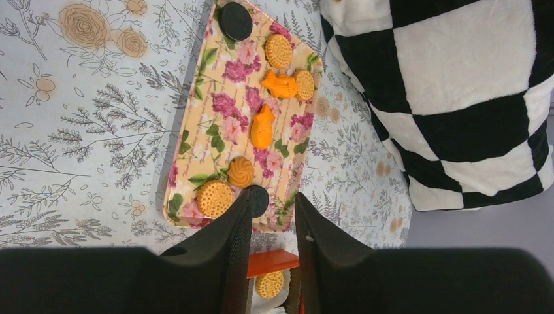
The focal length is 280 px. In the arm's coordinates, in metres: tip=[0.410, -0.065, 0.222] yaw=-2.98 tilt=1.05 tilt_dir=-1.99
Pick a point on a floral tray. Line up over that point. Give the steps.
Floral tray: pixel (227, 97)
Where the gripper would land: (139, 168)
Gap right in the picture ≈ 0.108 m
Gap up in the picture ≈ 0.086 m
Picture right, in the arm's axes = (cos(yaw), sin(yaw)) = (cos(-2.98), sin(-2.98)) = (-0.987, -0.161)
Picture up, in the arm's axes = (-sin(yaw), cos(yaw)) = (0.161, -0.987)
Move = gap right · picture right + gap up · picture up = 0.108 · (-0.987, -0.161) + 0.086 · (0.161, -0.987) = (-0.093, -0.102) m
Goal = tip + move = (0.410, -0.065) + (-0.093, -0.102) = (0.317, -0.167) m
Distance to move = √((-0.093)² + (-0.102)²) = 0.138 m
Lined up before the move (within 0.02 m)? 0.138 ≥ 0.02, so no
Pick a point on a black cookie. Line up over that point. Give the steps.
Black cookie: pixel (235, 19)
Where the gripper would land: (139, 168)
Gap right in the picture ≈ 0.111 m
Gap up in the picture ≈ 0.183 m
Picture right, in the arm's axes = (cos(yaw), sin(yaw)) = (cos(-2.98), sin(-2.98)) = (-0.987, -0.161)
Picture up, in the arm's axes = (-sin(yaw), cos(yaw)) = (0.161, -0.987)
Move = gap right · picture right + gap up · picture up = 0.111 · (-0.987, -0.161) + 0.183 · (0.161, -0.987) = (-0.080, -0.198) m
Goal = tip + move = (0.410, -0.065) + (-0.080, -0.198) = (0.330, -0.263) m
Distance to move = √((-0.080)² + (-0.198)²) = 0.214 m
Lined up before the move (within 0.02 m)? 0.214 ≥ 0.02, so no
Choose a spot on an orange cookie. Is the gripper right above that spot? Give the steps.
Orange cookie: pixel (214, 199)
Where the gripper would land: (139, 168)
Gap right in the picture ≈ 0.084 m
Gap up in the picture ≈ -0.043 m
Picture right, in the arm's axes = (cos(yaw), sin(yaw)) = (cos(-2.98), sin(-2.98)) = (-0.987, -0.161)
Picture up, in the arm's axes = (-sin(yaw), cos(yaw)) = (0.161, -0.987)
Move = gap right · picture right + gap up · picture up = 0.084 · (-0.987, -0.161) + (-0.043) · (0.161, -0.987) = (-0.090, 0.029) m
Goal = tip + move = (0.410, -0.065) + (-0.090, 0.029) = (0.320, -0.036) m
Distance to move = √((-0.090)² + 0.029²) = 0.095 m
Lined up (within 0.02 m)? 0.095 ≥ 0.02, so no
